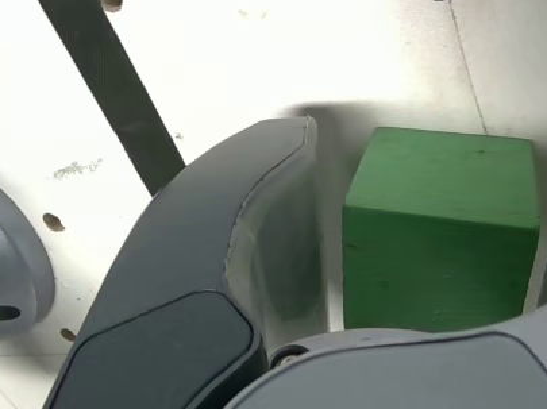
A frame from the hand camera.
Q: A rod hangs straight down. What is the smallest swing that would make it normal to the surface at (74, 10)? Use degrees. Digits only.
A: 0
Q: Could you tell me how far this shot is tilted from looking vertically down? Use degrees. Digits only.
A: 41
